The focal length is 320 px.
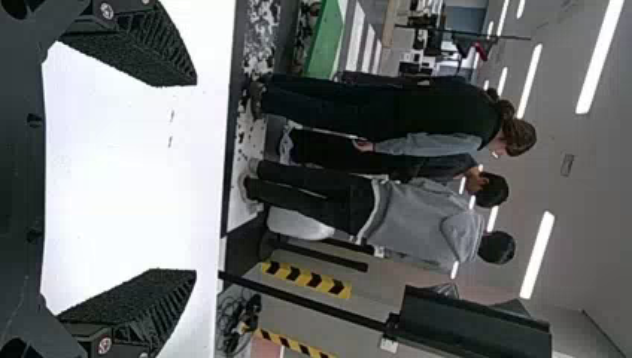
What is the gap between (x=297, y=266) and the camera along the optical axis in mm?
2751

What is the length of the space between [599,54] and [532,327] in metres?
3.21

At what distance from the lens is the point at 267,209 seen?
8.706 ft

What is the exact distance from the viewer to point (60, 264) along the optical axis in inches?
13.76

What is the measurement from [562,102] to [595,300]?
2547 mm

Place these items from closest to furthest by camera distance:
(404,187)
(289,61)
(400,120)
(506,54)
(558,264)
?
1. (400,120)
2. (404,187)
3. (289,61)
4. (558,264)
5. (506,54)

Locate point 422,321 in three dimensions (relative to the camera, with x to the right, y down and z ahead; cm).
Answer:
(56.3, 76.2, 170.2)

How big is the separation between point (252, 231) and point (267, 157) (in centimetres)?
58.4

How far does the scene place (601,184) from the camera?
290.6cm

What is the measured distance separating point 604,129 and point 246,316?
3.67 meters

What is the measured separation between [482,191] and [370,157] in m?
0.77

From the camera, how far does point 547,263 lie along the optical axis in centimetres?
354.2

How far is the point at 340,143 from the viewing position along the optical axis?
252.2 cm

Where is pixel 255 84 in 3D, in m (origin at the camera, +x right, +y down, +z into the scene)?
(-0.394, -0.608, 2.104)

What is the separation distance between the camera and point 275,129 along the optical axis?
2.52m

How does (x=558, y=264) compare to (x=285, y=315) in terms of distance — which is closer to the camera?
(x=285, y=315)

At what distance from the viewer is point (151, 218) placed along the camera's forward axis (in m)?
0.46

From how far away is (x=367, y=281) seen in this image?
2677mm

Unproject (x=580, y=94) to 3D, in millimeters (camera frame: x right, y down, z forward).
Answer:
(2888, -906, 3498)

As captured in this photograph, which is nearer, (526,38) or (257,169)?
(257,169)

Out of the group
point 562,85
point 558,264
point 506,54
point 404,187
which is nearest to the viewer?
point 404,187

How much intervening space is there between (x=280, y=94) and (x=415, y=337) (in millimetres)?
1564

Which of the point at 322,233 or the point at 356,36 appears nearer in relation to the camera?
the point at 322,233
